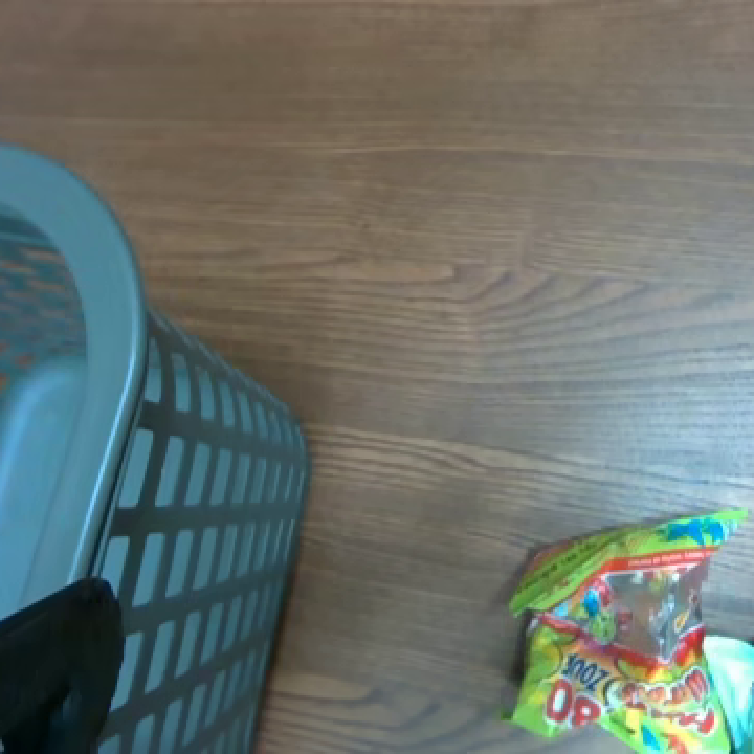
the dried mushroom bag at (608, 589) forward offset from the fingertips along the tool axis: 0.22 m.
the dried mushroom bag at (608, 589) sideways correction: Right: 0.08 m.
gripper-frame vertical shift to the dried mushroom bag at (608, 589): Down: 0.20 m.
